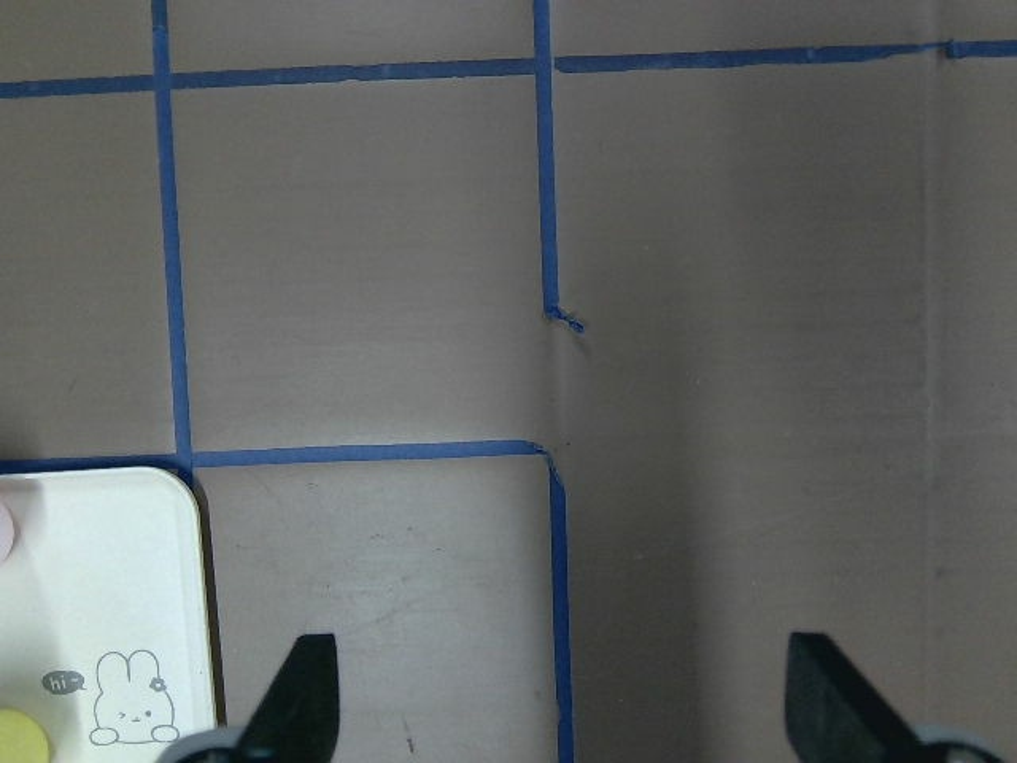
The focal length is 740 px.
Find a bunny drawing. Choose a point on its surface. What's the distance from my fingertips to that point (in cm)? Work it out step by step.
Where the fingertips would meet: pixel (569, 648), depth ~ 16.0 cm
Bunny drawing: pixel (132, 706), depth ~ 48.5 cm
Forward = object depth - fingertip depth = 48.5 - 16.0 = 32.5 cm
Right of the fingertips ~ -26.3 cm
Down from the fingertips ~ 15.5 cm
Distance = sqrt(forward**2 + right**2 + down**2) = sqrt(32.5**2 + (-26.3)**2 + 15.5**2) = 44.6 cm
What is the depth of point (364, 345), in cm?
47.3
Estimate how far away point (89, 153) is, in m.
0.466
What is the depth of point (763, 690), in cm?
48.3
